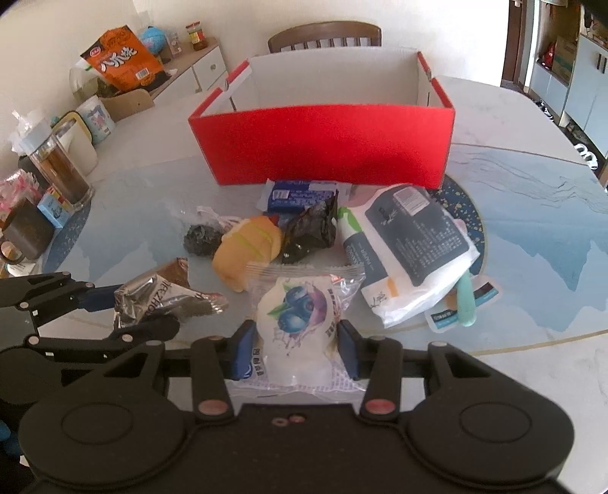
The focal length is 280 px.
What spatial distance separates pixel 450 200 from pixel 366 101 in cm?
23.7

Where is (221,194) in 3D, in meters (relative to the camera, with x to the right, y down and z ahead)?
(-0.099, -0.084, 0.349)

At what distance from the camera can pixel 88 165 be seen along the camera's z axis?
495mm

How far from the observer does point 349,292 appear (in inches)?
6.18

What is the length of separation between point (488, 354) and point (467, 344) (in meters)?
0.023

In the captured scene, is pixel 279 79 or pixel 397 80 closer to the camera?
pixel 397 80

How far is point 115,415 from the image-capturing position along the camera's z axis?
0.150ft

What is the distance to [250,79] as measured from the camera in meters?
0.388

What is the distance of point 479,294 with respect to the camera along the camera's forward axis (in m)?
0.197

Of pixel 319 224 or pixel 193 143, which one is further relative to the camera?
pixel 193 143

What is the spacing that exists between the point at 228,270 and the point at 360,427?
197mm

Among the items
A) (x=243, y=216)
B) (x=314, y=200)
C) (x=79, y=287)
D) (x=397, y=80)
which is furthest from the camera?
(x=397, y=80)

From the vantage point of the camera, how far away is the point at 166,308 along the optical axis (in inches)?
7.03

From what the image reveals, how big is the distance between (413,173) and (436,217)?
4.08 inches

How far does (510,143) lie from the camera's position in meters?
0.322

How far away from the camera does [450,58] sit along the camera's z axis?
33.85 inches

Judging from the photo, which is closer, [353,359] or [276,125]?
[353,359]

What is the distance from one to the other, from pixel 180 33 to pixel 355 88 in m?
1.069

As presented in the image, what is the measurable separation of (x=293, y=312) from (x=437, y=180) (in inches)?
9.49

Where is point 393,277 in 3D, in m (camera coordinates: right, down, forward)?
(0.072, 0.013, 0.206)

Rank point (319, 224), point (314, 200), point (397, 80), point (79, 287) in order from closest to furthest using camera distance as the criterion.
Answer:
1. point (79, 287)
2. point (319, 224)
3. point (314, 200)
4. point (397, 80)

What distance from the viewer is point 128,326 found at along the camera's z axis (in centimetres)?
15.6

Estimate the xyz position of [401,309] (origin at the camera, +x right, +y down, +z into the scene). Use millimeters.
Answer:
(72, 35, 188)
